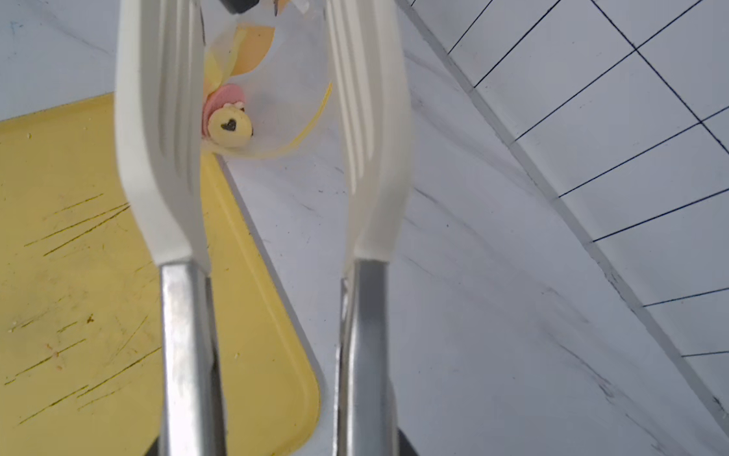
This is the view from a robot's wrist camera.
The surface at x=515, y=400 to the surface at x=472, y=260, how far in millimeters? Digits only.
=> 118
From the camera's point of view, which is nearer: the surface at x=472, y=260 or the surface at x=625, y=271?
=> surface at x=472, y=260
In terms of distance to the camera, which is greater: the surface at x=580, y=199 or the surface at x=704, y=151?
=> surface at x=580, y=199
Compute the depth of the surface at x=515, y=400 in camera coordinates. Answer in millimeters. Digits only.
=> 420
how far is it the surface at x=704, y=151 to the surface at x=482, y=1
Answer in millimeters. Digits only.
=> 245
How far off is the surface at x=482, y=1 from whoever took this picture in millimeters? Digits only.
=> 508
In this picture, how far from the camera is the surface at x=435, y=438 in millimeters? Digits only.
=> 377
